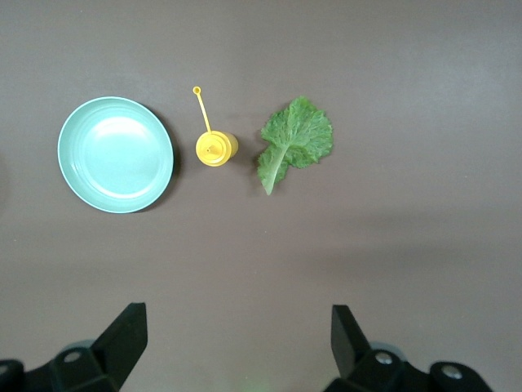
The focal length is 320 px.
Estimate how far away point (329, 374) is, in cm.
64.5
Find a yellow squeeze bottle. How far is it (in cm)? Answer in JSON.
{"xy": [216, 148], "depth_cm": 41.3}
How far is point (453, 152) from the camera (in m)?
0.56
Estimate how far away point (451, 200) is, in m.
0.58
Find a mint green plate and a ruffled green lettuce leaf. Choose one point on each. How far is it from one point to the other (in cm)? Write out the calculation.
Mint green plate: pixel (115, 155), depth ≈ 55.8 cm
Ruffled green lettuce leaf: pixel (295, 140), depth ≈ 53.7 cm
Gap across the image ≈ 31.8 cm
Depth gap = 55.8 − 53.7 = 2.1 cm
Distance = √(gap across the image² + depth gap²) = √(31.8² + 2.1²) = 31.9 cm
